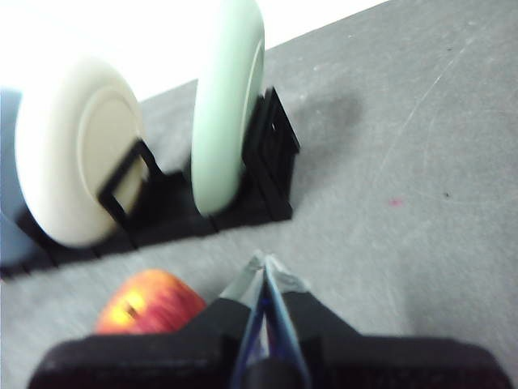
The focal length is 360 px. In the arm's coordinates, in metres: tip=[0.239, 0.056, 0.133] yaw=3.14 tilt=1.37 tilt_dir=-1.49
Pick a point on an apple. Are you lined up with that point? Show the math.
Apple: at (150, 304)
Where the gripper would land if lowered straight down: below the image
Error right in the image ~ -0.102 m
Error up in the image ~ 0.059 m
Image right, in the arm's axes = (cos(yaw), sin(yaw)) = (cos(3.14), sin(3.14)) = (-1.000, 0.002)
Image up, in the arm's axes = (-sin(yaw), cos(yaw)) = (-0.002, -1.000)
Move = error right * image right + error up * image up = -0.102 * (-1.000, 0.002) + 0.059 * (-0.002, -1.000) = (0.102, -0.059) m
Goal = tip + move = (0.239, 0.056) + (0.102, -0.059) = (0.341, -0.003) m
Distance to move = sqrt(0.102**2 + (-0.059)**2) = 0.118 m
Lined up (within 0.02 m)? 0.118 >= 0.02, so no
